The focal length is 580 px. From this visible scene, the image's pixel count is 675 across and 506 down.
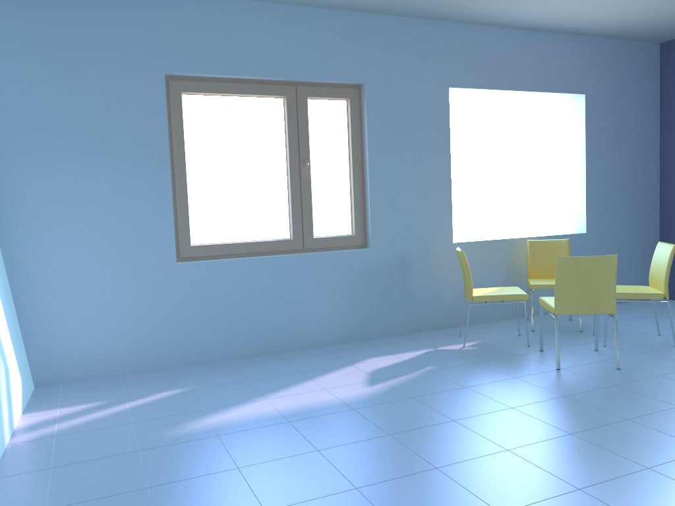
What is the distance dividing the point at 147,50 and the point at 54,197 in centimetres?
112

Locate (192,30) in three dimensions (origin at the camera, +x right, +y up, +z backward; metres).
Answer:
(-0.97, 1.49, -3.91)

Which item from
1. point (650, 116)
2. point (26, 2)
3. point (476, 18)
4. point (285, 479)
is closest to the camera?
point (285, 479)

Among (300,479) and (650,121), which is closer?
(300,479)

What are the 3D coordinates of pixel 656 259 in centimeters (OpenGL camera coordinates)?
(231, -5, -423)

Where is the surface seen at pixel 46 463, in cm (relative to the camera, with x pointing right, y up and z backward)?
(-125, -91, -252)

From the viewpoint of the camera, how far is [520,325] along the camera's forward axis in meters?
4.89

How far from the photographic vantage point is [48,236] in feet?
11.9

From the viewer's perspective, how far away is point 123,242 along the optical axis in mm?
3811

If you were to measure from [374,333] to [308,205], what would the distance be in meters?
1.13

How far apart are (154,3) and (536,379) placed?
11.0 feet

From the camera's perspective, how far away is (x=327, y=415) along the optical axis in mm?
2959

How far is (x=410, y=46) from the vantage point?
15.0 feet

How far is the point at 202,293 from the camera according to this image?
4033 mm

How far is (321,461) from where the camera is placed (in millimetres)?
2425

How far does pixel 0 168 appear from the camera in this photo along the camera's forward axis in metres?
3.51

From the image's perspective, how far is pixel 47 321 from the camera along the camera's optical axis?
3.66 m

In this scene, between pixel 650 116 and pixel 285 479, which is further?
pixel 650 116

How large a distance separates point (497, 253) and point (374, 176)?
1.34 meters

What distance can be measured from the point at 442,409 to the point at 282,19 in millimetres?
2877

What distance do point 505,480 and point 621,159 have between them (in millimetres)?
4307

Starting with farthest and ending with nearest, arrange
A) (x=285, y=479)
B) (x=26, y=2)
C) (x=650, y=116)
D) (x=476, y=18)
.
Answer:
(x=650, y=116) → (x=476, y=18) → (x=26, y=2) → (x=285, y=479)

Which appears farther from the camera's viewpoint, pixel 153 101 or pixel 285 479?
pixel 153 101
